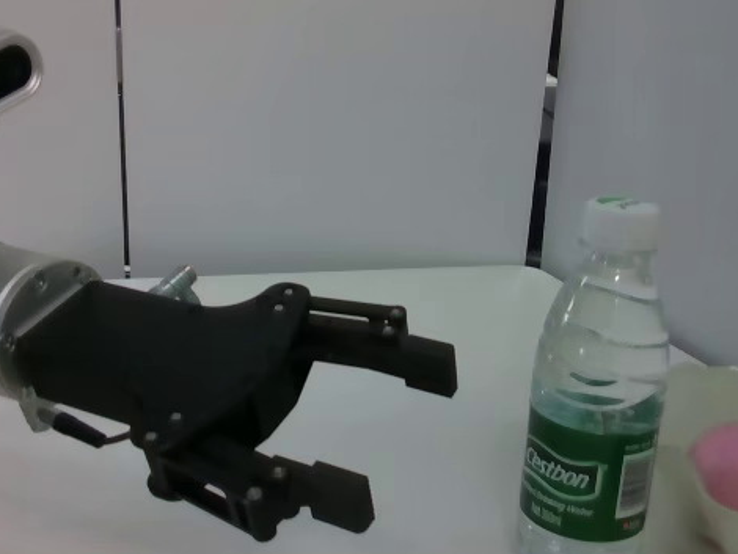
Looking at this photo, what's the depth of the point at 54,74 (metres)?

around 0.835 m

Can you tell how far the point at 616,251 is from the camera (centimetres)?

around 40.3 cm

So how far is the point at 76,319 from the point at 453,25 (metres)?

around 0.632 m

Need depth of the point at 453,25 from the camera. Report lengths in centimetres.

around 90.9 cm

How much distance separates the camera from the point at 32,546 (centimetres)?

around 45.2 cm

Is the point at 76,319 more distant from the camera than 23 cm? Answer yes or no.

yes

